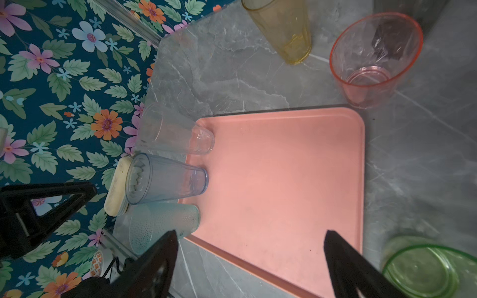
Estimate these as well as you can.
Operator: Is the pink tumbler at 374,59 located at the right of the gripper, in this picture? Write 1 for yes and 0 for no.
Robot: 1
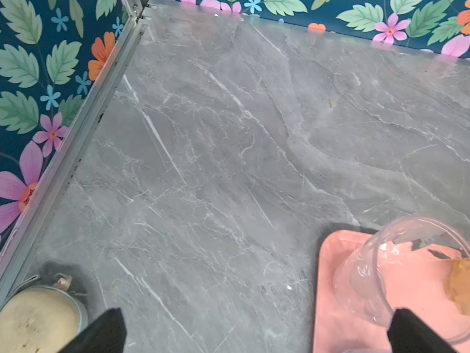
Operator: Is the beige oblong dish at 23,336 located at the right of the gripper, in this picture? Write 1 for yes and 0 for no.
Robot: 0
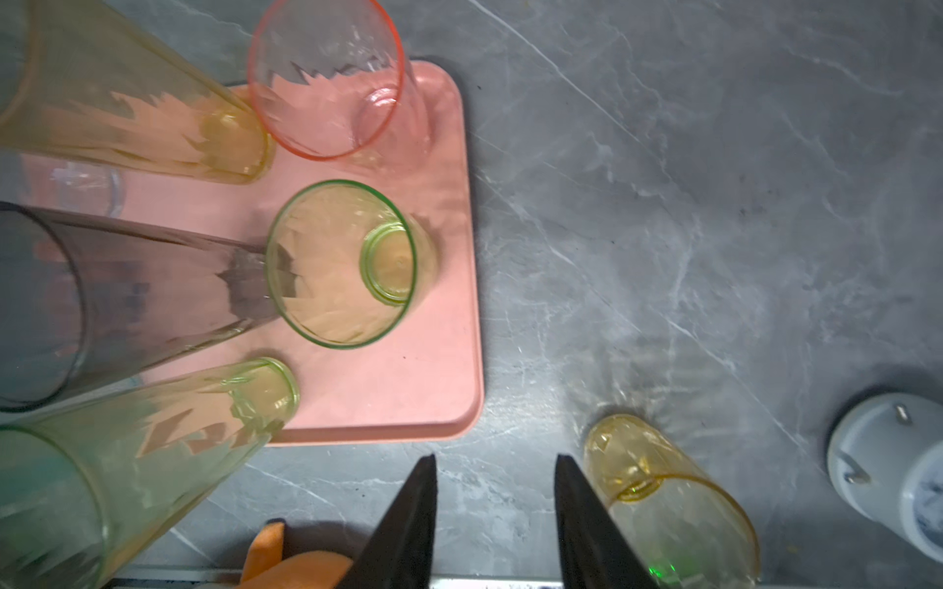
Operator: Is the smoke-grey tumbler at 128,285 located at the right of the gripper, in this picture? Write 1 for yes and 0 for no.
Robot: 0
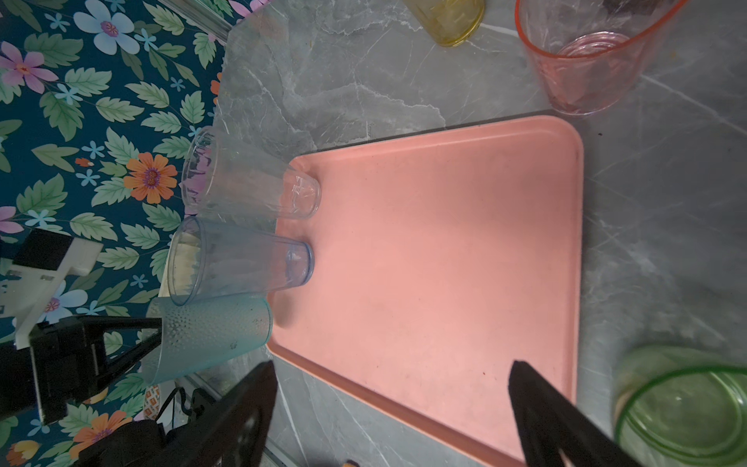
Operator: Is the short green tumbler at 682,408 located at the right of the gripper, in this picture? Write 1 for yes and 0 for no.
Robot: 1
